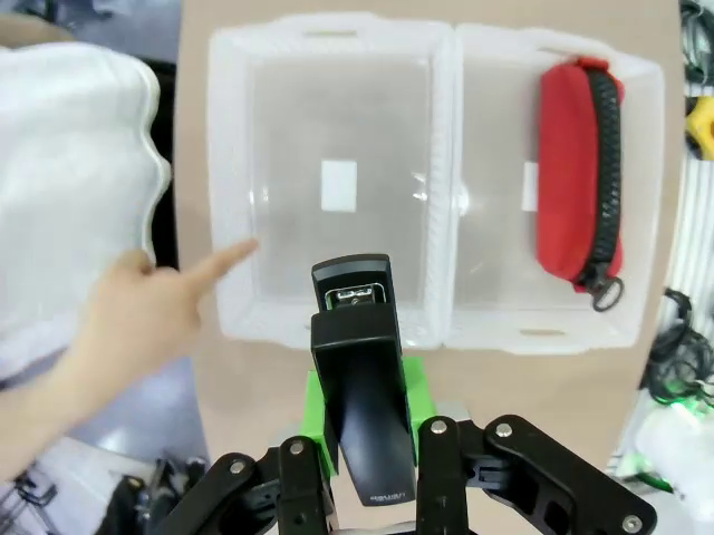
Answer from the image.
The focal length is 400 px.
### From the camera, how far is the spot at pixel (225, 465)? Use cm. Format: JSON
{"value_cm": 9.9}

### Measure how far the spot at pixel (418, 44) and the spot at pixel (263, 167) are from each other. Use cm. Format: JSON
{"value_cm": 20.0}

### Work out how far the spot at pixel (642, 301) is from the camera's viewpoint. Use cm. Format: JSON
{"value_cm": 33.7}

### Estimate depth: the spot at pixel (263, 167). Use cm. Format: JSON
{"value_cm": 40.7}

